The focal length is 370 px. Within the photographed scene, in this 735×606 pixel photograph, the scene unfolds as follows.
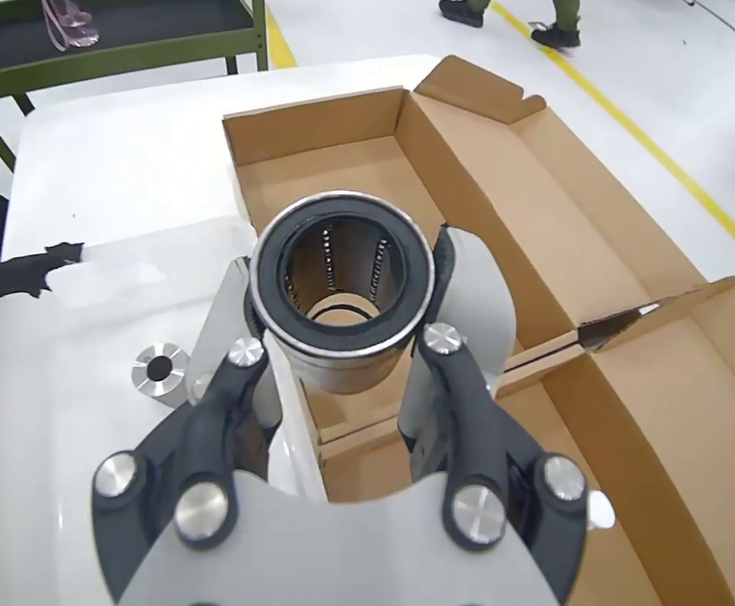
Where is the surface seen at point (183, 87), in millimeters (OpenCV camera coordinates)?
(-250, -288, 453)

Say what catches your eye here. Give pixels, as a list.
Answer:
- bearing (338, 360)

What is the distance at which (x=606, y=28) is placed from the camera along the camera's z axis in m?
2.000

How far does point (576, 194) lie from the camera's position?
1.499ft

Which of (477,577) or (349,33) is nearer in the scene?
(477,577)

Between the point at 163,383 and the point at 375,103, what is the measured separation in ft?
1.148

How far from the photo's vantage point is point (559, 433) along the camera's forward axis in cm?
31.9

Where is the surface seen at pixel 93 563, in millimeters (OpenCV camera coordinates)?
(-186, 178, 252)

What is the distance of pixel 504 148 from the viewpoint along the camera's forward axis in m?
0.437

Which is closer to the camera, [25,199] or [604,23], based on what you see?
[25,199]

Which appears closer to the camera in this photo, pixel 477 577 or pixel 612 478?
pixel 477 577

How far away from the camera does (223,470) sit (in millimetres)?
67

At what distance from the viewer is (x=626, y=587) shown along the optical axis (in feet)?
0.912

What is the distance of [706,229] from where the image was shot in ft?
4.421

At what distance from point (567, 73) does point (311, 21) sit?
4.326 feet

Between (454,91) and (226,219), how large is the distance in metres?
0.327

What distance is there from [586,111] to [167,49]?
5.591ft

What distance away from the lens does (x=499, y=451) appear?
72 millimetres
